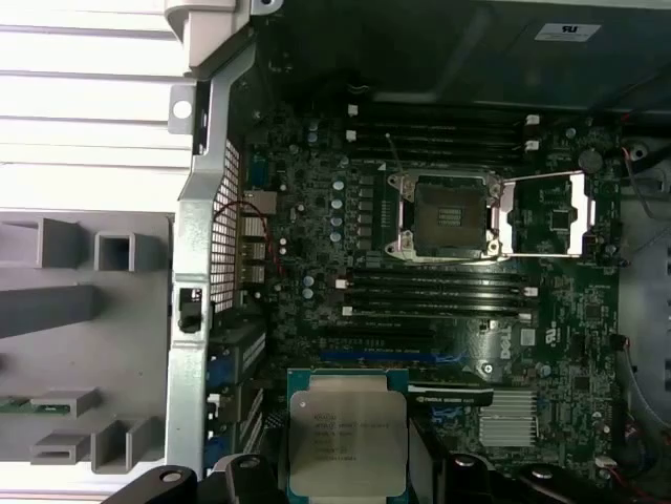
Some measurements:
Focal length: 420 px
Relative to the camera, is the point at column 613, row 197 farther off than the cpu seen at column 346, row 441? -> yep
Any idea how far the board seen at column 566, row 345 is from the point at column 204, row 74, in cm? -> 32.9 centimeters
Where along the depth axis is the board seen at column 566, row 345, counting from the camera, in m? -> 0.337 meters
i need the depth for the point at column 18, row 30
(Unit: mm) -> 358 millimeters
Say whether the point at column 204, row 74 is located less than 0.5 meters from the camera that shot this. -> yep
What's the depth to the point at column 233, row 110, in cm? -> 24.2 centimeters
